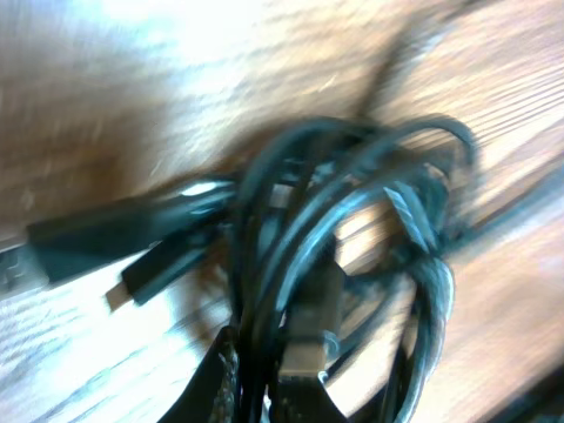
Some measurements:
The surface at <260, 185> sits 115 mm from the camera.
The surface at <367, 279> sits 161 mm from the camera.
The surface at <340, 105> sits 129 mm from the camera.
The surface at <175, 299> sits 124 mm from the camera.
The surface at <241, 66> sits 109 mm from the camera.
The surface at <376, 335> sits 179 mm from the camera.
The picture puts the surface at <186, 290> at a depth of 125 mm.
